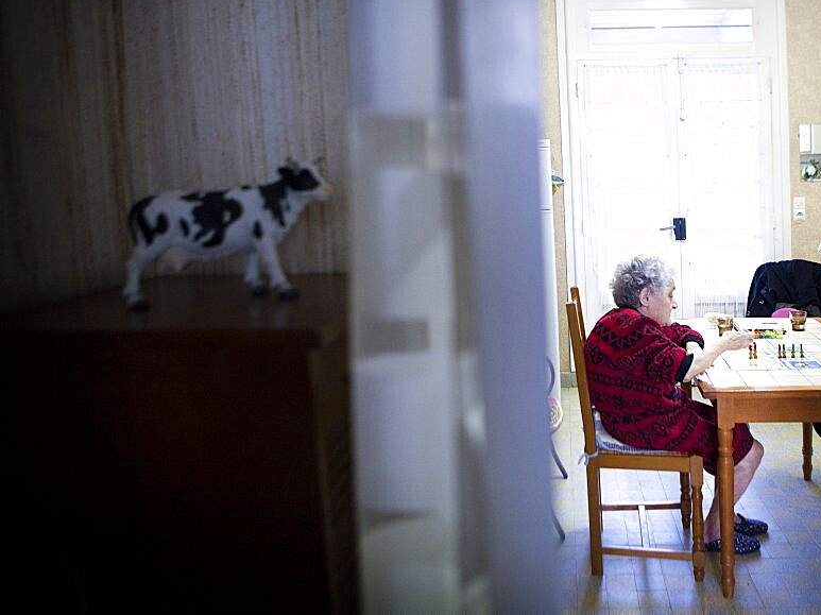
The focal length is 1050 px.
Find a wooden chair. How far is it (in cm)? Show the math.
Location: (631, 460)
Edge pixels: (565, 307), (695, 579)
Apparent span = √((695 - 565)² + (579 - 307)²) = 301 px
Real span ≈ 106.4 cm
Distance = focal length × real span / apparent span = 1050 × 106.4 / 301 = 371.2 cm
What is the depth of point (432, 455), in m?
2.192
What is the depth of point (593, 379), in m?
3.763
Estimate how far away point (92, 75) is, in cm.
217.1
